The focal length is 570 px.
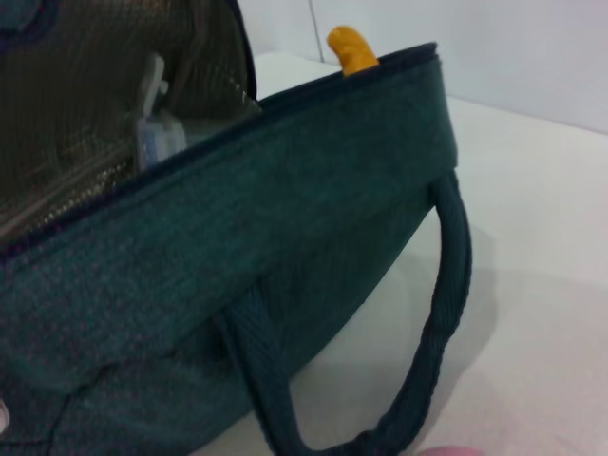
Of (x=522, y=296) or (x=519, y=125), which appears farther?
(x=519, y=125)

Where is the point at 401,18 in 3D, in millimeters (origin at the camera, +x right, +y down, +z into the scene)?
(81, -188, 514)

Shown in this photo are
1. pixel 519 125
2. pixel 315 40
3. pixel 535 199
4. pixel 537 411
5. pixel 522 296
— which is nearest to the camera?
pixel 537 411

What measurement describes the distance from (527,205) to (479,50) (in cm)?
15.7

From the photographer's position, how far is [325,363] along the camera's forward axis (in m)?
0.311

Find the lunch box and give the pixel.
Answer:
(160,132)

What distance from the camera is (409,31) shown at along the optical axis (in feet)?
1.686

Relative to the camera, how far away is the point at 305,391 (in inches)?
11.78

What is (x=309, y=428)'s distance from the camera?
281 millimetres

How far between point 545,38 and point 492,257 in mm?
181

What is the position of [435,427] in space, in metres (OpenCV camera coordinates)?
(0.057, 0.090, 0.263)

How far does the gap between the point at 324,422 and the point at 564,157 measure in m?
0.261

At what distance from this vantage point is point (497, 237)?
36.0 centimetres

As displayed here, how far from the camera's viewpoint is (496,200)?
390 mm

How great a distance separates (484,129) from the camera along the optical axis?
0.466m

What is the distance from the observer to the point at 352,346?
317mm

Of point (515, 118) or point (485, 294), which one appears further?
point (515, 118)
